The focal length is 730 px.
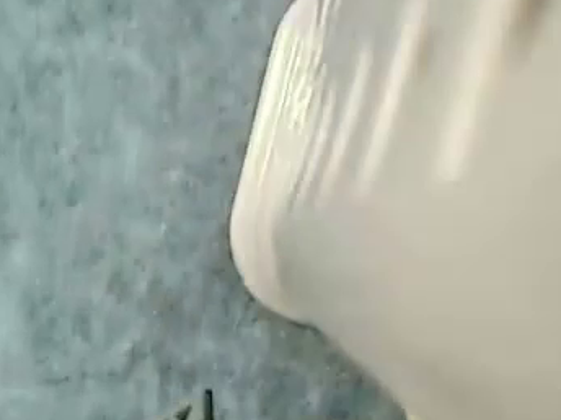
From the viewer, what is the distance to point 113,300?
0.14 meters

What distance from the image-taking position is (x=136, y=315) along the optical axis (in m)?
0.14

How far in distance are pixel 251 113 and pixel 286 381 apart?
5.2 cm

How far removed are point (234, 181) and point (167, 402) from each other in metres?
0.04

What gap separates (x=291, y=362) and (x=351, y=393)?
0.01 m

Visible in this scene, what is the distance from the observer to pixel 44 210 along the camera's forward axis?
0.429ft

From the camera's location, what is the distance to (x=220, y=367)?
0.14 meters

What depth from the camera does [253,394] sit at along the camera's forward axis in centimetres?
14.0

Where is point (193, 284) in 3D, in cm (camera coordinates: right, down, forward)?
(-1.6, 1.4, 13.5)

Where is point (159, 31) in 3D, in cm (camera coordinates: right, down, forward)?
(-2.1, -3.0, 12.7)

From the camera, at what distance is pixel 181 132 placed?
13.0 cm

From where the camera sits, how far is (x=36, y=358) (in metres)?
0.14

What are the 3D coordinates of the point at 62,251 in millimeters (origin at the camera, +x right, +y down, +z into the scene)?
(-39, 7, 132)

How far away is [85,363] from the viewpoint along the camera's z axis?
0.448ft

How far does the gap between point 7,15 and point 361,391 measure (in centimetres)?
9.3

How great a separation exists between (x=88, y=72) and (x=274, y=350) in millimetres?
61

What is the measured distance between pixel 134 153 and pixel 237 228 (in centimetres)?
2.2

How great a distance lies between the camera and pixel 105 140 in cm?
13.0
